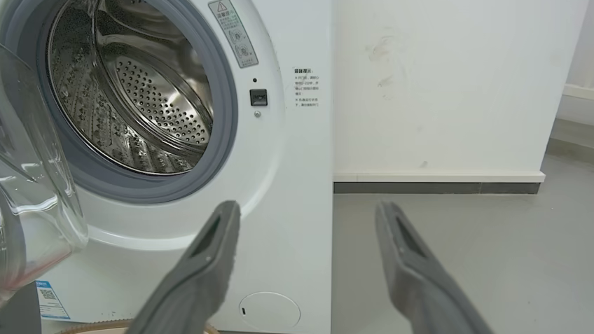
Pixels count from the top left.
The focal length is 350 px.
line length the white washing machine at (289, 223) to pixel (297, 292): 15 centimeters
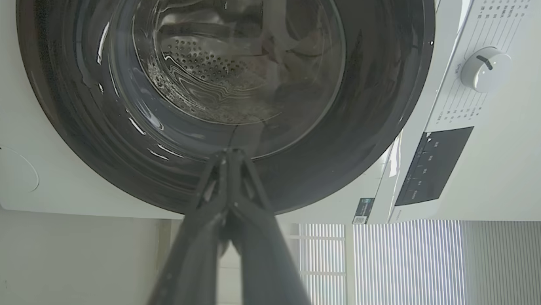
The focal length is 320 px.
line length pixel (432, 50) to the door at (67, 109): 47 centimeters
